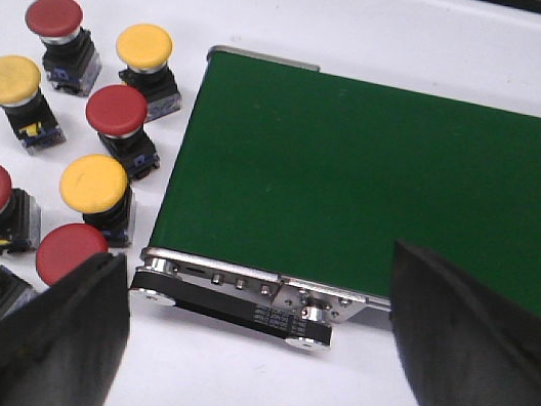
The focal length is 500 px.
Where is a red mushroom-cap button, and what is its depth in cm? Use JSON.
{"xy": [116, 111], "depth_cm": 32.3}
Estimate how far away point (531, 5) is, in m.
0.49
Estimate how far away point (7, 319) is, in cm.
8.1
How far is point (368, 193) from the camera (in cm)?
31.4
